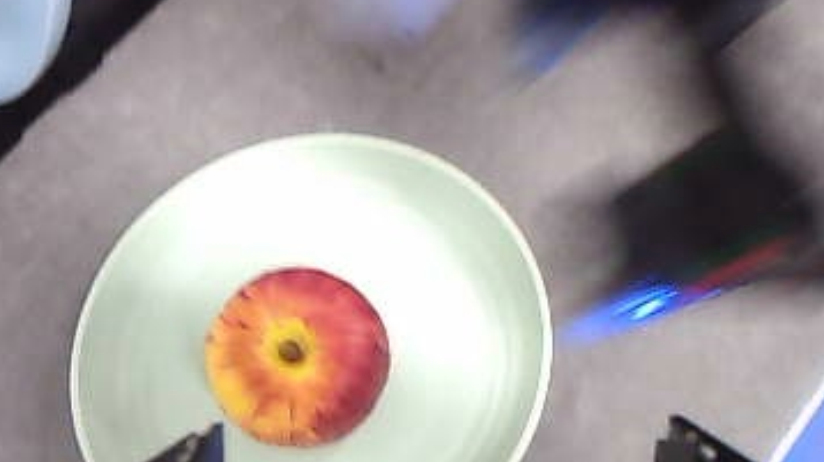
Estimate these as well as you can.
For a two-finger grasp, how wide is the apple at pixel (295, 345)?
Roughly 6.8 cm.
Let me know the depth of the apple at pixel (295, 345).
Roughly 38.4 cm.
